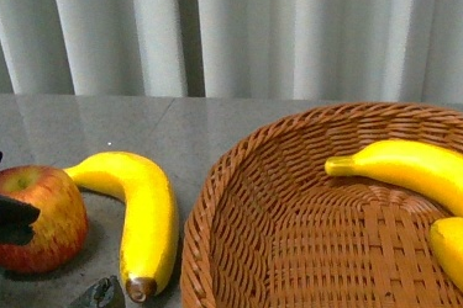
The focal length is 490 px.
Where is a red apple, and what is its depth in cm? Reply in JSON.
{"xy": [42, 186], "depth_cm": 32.7}
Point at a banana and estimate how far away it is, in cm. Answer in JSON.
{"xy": [131, 178], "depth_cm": 38.3}
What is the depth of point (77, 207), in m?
0.35
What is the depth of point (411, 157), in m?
0.39
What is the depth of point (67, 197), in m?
0.34
